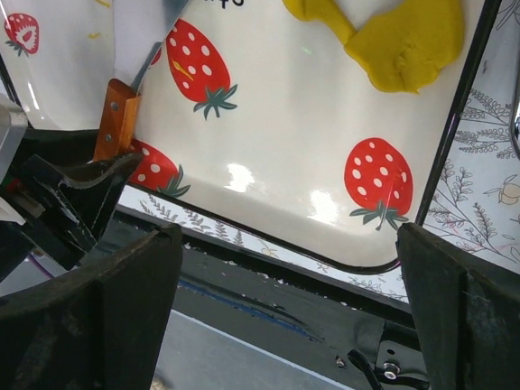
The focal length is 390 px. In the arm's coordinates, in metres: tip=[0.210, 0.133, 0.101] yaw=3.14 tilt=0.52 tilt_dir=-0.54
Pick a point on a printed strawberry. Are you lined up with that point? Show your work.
Printed strawberry: pixel (376, 170)
Where the gripper would land: (365, 125)
Offset right in the image ≈ 0.010 m
Offset up in the image ≈ -0.028 m
Image right, in the arm's axes = (cos(yaw), sin(yaw)) = (cos(3.14), sin(3.14)) = (-1.000, 0.002)
Image up, in the arm's axes = (-sin(yaw), cos(yaw)) = (-0.002, -1.000)
Move = offset right × image right + offset up × image up = 0.010 × (-1.000, 0.002) + (-0.028) × (-0.002, -1.000) = (-0.010, 0.028) m
Goal = tip + move = (0.210, 0.133) + (-0.010, 0.028) = (0.200, 0.161) m
Distance to move = √((-0.010)² + 0.028²) = 0.030 m
Lined up (within 0.02 m)? 0.030 ≥ 0.02, so no
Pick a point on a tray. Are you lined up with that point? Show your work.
Tray: pixel (302, 161)
Where the gripper would land: (365, 125)
Offset right in the image ≈ -0.038 m
Offset up in the image ≈ -0.034 m
Image right, in the arm's axes = (cos(yaw), sin(yaw)) = (cos(3.14), sin(3.14)) = (-1.000, 0.002)
Image up, in the arm's axes = (-sin(yaw), cos(yaw)) = (-0.002, -1.000)
Move = offset right × image right + offset up × image up = -0.038 × (-1.000, 0.002) + (-0.034) × (-0.002, -1.000) = (0.038, 0.034) m
Goal = tip + move = (0.210, 0.133) + (0.038, 0.034) = (0.248, 0.167) m
Distance to move = √(0.038² + 0.034²) = 0.051 m
Lined up (within 0.02 m)? 0.051 ≥ 0.02, so no
